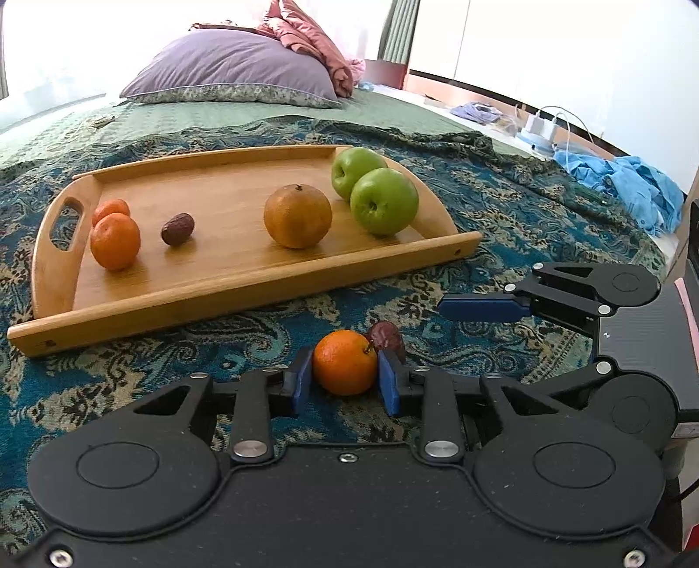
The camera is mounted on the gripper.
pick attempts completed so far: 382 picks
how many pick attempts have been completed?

382 picks have been completed so far.

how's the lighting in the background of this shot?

very bright, washed out

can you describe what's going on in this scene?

a black gripper is closing around a small orange fruit on a patterned blue cloth, with another robot arm's gripper off to the right. behind it there's a wooden tray holding several fruits, and further back a purple pillow and some crumpled fabric.

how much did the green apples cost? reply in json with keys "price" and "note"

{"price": null, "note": "can't tell the price from a photo"}

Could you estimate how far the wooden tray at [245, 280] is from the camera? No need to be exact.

183 mm

